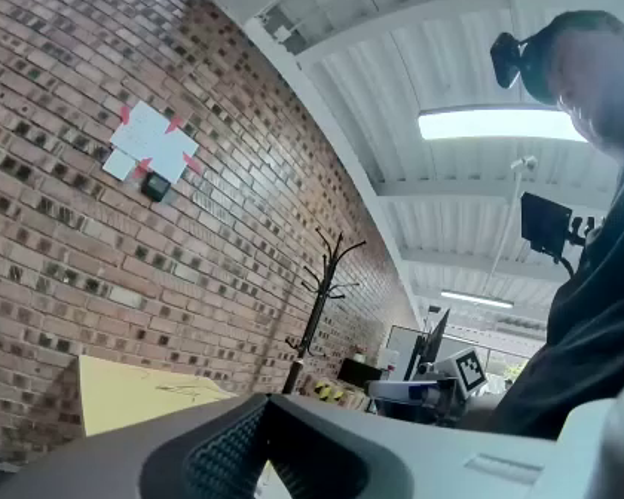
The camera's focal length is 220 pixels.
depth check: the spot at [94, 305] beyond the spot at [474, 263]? Nope.
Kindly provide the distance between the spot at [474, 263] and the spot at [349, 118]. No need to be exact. 106 in.
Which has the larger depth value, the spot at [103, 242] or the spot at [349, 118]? The spot at [349, 118].
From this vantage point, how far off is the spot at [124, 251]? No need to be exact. 25 in.
